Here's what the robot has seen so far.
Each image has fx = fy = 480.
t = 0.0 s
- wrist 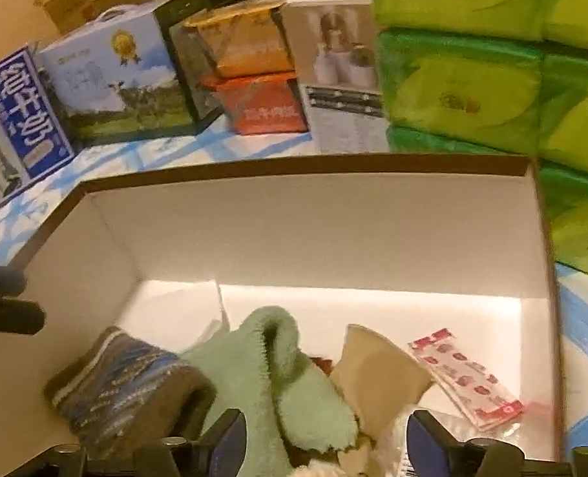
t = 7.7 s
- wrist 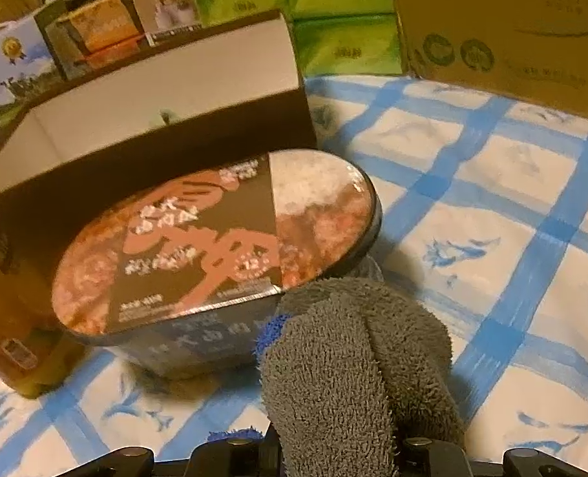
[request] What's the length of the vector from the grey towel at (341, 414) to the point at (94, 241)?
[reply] As the crow flies, the grey towel at (341, 414) to the point at (94, 241) is 26.1 cm.
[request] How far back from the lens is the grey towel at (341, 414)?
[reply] The camera sees the grey towel at (341, 414) at a depth of 9.7 cm.
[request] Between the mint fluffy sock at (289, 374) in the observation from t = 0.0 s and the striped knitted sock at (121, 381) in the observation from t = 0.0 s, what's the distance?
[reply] From the mint fluffy sock at (289, 374) in the observation from t = 0.0 s to the striped knitted sock at (121, 381) in the observation from t = 0.0 s it is 12.9 cm.
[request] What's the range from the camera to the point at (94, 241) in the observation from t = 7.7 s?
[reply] From where the picture was taken, the point at (94, 241) in the observation from t = 7.7 s is about 31.1 cm away.
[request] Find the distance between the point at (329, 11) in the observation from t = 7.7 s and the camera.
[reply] The point at (329, 11) in the observation from t = 7.7 s has a depth from the camera of 54.6 cm.
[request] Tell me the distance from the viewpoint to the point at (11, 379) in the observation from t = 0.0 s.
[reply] Seen from the camera, the point at (11, 379) in the observation from t = 0.0 s lies at a depth of 29.9 cm.
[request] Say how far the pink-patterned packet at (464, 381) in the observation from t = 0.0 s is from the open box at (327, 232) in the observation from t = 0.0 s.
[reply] The pink-patterned packet at (464, 381) in the observation from t = 0.0 s and the open box at (327, 232) in the observation from t = 0.0 s are 13.4 cm apart.
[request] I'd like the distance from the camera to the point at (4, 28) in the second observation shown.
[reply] Seen from the camera, the point at (4, 28) in the second observation shown lies at a depth of 77.1 cm.
